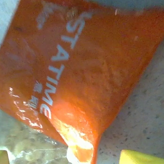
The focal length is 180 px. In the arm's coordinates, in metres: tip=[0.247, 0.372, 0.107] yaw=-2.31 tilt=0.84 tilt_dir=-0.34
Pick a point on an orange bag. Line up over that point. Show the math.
Orange bag: pixel (84, 66)
Spot straight below the gripper: (92, 155)
Gap right in the picture ≈ 0.000 m
Gap up in the picture ≈ 0.070 m
Picture right, in the arm's axes = (cos(yaw), sin(yaw)) = (cos(-2.31), sin(-2.31)) = (-0.674, -0.739)
Picture up, in the arm's axes = (-sin(yaw), cos(yaw)) = (0.739, -0.674)
Move = gap right × picture right + gap up × picture up = 0.000 × (-0.674, -0.739) + 0.070 × (0.739, -0.674) = (0.052, -0.047) m
Goal = tip + move = (0.247, 0.372) + (0.052, -0.047) = (0.299, 0.325) m
Distance to move = √(0.052² + (-0.047)²) = 0.070 m
Already lined up (within 0.02 m)? 0.070 ≥ 0.02, so no
